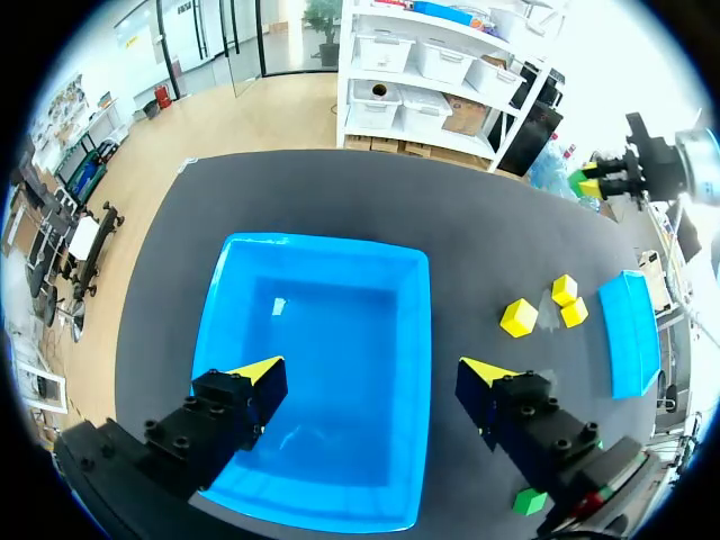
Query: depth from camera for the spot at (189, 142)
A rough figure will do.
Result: 52 inches
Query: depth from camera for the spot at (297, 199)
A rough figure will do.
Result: 11 inches
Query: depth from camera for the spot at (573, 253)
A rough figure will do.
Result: 13 inches
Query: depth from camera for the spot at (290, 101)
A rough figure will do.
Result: 65 inches
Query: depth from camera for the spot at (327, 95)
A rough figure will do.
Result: 69 inches
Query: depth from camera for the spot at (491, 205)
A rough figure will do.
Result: 13 inches
